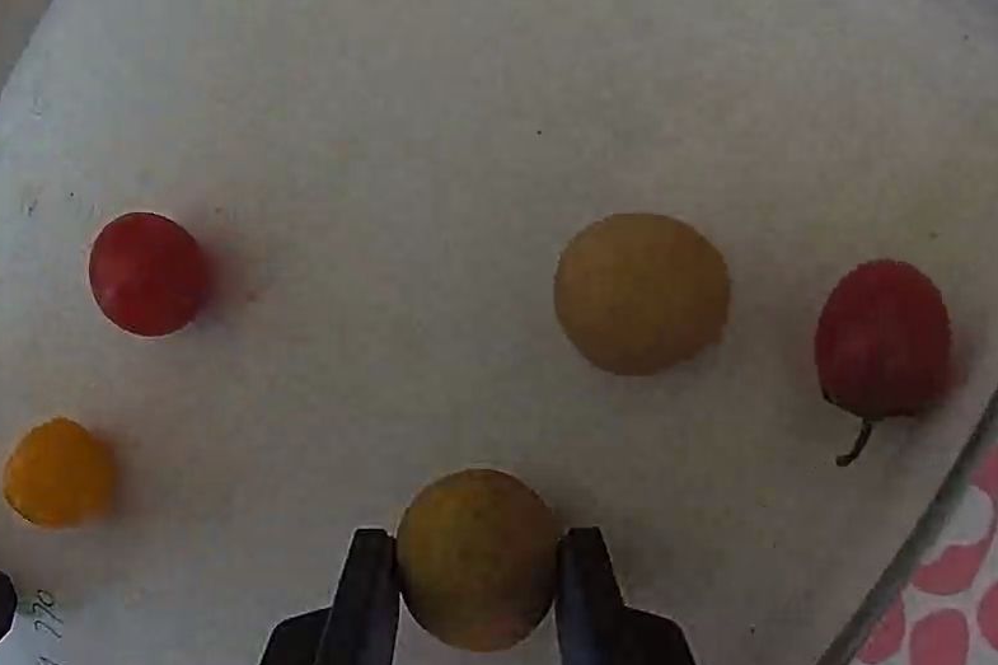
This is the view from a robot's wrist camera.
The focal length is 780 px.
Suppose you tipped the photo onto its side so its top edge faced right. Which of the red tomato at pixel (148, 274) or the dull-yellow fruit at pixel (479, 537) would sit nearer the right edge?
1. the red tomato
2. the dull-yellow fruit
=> 1
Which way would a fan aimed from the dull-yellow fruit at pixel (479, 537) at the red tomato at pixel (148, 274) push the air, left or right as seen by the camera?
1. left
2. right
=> 1
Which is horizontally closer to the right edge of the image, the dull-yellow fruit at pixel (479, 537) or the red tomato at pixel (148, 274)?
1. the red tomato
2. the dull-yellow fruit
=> 2
